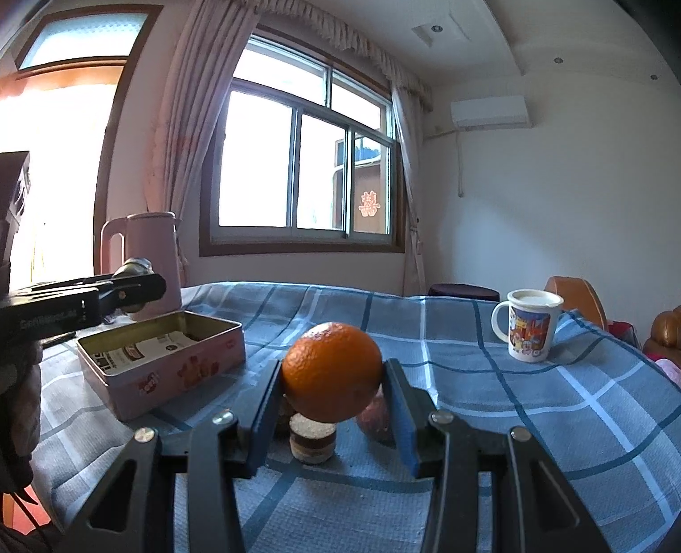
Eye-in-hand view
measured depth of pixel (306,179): 180.7 cm
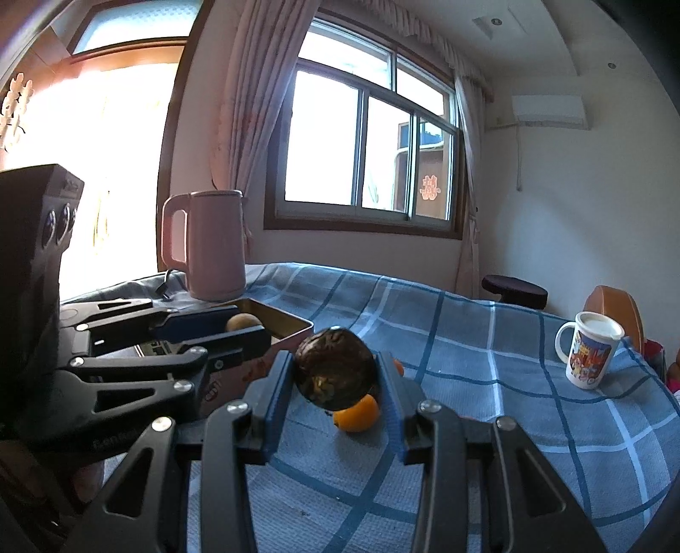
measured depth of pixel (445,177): 211.7 cm
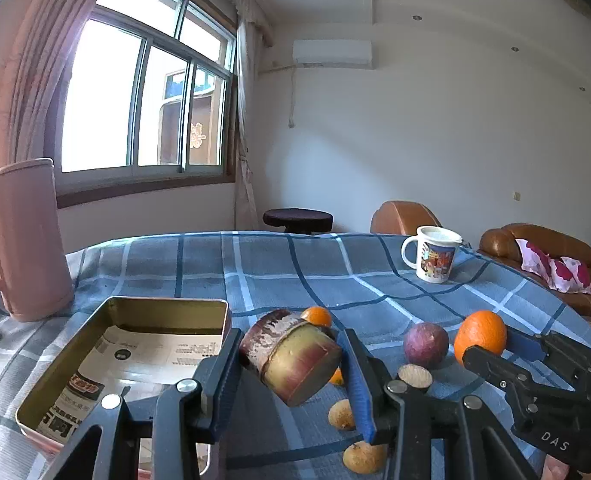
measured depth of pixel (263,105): 255.4 cm
